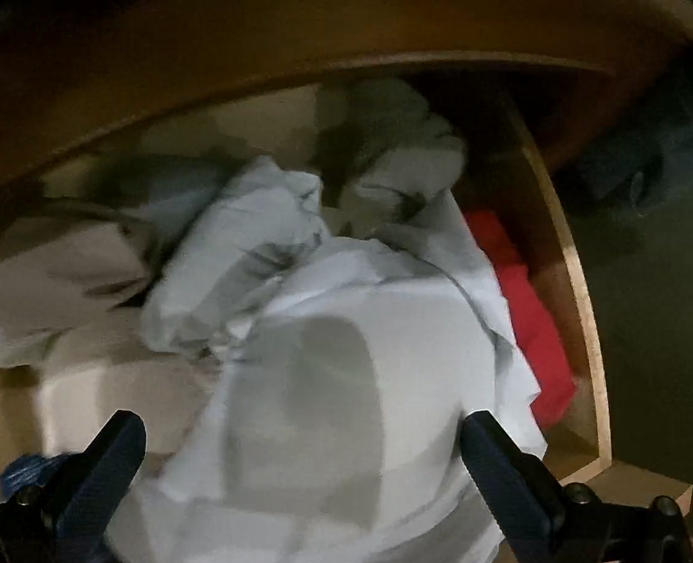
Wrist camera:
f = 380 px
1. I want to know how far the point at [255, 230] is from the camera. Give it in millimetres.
Around 173 mm
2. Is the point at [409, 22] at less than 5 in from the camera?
Yes
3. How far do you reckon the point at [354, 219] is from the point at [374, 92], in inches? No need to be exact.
Around 3 in
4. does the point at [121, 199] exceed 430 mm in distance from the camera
No
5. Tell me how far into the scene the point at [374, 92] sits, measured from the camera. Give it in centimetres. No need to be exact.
Around 22 cm
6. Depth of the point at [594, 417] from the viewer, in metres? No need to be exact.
Around 0.16 m
